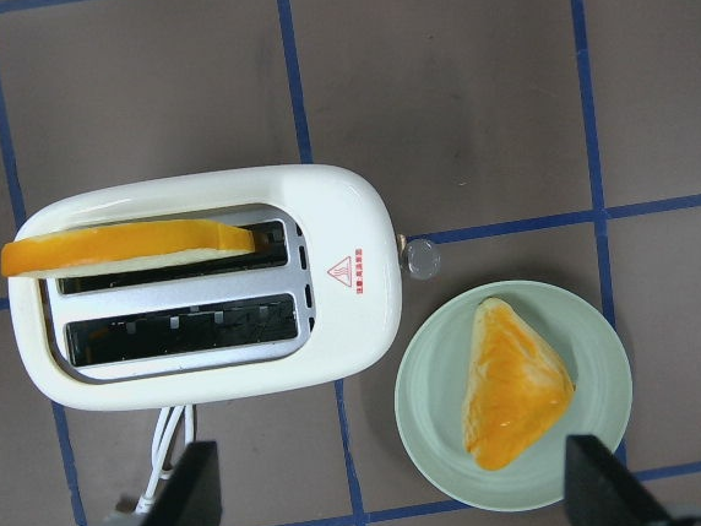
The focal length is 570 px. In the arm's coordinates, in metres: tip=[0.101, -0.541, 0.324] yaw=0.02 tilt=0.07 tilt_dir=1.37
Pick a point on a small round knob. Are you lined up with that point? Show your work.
Small round knob: pixel (420, 259)
Spot straight below the gripper: (363, 336)
Offset right in the picture ≈ 0.036 m
Offset up in the picture ≈ 0.041 m
Picture right, in the arm's axes = (cos(yaw), sin(yaw)) = (cos(0.02), sin(0.02)) = (1.000, 0.020)
Picture up, in the arm's axes = (-sin(yaw), cos(yaw)) = (-0.020, 1.000)
Move = offset right × picture right + offset up × picture up = 0.036 × (1.000, 0.020) + 0.041 × (-0.020, 1.000) = (0.035, 0.042) m
New position = tip + move = (0.101, -0.541) + (0.035, 0.042) = (0.136, -0.499) m
Distance to move = √(0.035² + 0.042²) = 0.055 m
Lined up (within 0.02 m)? 0.055 ≥ 0.02, so no
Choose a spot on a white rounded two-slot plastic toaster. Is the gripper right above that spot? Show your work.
White rounded two-slot plastic toaster: pixel (357, 330)
Spot straight below the gripper: (363, 336)
Offset right in the picture ≈ -0.004 m
Offset up in the picture ≈ 0.004 m
Picture right, in the arm's axes = (cos(yaw), sin(yaw)) = (cos(0.02), sin(0.02)) = (1.000, 0.020)
Picture up, in the arm's axes = (-sin(yaw), cos(yaw)) = (-0.020, 1.000)
Move = offset right × picture right + offset up × picture up = -0.004 × (1.000, 0.020) + 0.004 × (-0.020, 1.000) = (-0.004, 0.004) m
New position = tip + move = (0.101, -0.541) + (-0.004, 0.004) = (0.097, -0.537) m
Distance to move = √((-0.004)² + 0.004²) = 0.006 m
Lined up (within 0.02 m)? 0.006 < 0.02, so yes
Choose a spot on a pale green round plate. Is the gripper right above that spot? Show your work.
Pale green round plate: pixel (428, 417)
Spot straight below the gripper: (363, 336)
Offset right in the picture ≈ 0.060 m
Offset up in the picture ≈ -0.106 m
Picture right, in the arm's axes = (cos(yaw), sin(yaw)) = (cos(0.02), sin(0.02)) = (1.000, 0.020)
Picture up, in the arm's axes = (-sin(yaw), cos(yaw)) = (-0.020, 1.000)
Move = offset right × picture right + offset up × picture up = 0.060 × (1.000, 0.020) + (-0.106) × (-0.020, 1.000) = (0.062, -0.105) m
New position = tip + move = (0.101, -0.541) + (0.062, -0.105) = (0.163, -0.646) m
Distance to move = √(0.062² + (-0.105)²) = 0.122 m
Lined up (within 0.02 m)? 0.122 ≥ 0.02, so no
